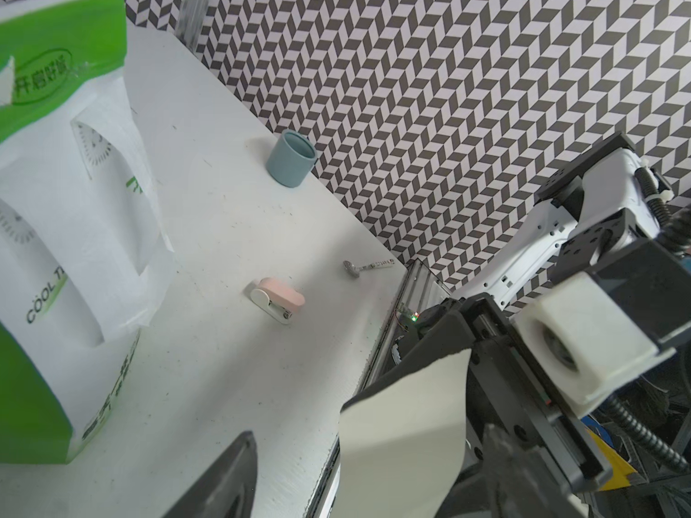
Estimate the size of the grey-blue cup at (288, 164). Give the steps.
Actual size ≈ 10.4 cm
Edges: (280, 182), (304, 136)
Size in the image = sqrt((304 - 280)^2 + (182 - 136)^2) = 52 px
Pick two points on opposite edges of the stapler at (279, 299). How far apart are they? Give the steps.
Actual size ≈ 6.5 cm
Edges: (255, 281), (296, 312)
Size in the image = sqrt((296 - 255)^2 + (312 - 281)^2) = 51 px
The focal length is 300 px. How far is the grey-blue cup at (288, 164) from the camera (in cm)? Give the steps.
Distance = focal length * actual size / size in the image = 300 * 10.4 / 52 = 60.0 cm
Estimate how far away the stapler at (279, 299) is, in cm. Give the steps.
Distance = focal length * actual size / size in the image = 300 * 6.5 / 51 = 38.2 cm
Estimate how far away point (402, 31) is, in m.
0.58
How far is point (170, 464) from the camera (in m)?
0.26
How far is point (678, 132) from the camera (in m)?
0.51
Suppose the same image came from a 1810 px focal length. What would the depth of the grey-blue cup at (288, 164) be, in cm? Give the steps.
Distance = focal length * actual size / size in the image = 1810 * 10.4 / 52 = 362.0 cm
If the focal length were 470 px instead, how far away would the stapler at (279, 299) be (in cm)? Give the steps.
Distance = focal length * actual size / size in the image = 470 * 6.5 / 51 = 59.9 cm
